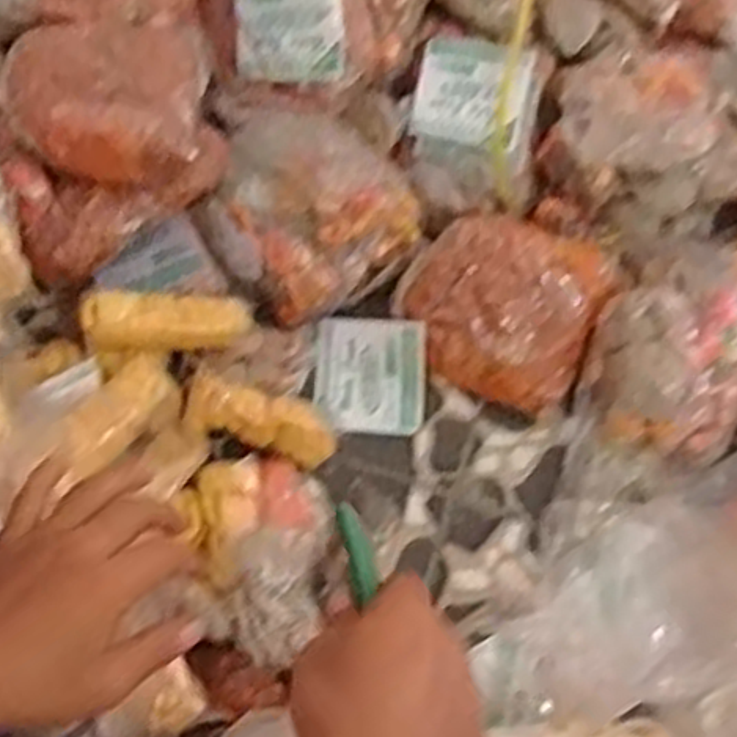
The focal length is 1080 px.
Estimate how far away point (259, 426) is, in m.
0.87
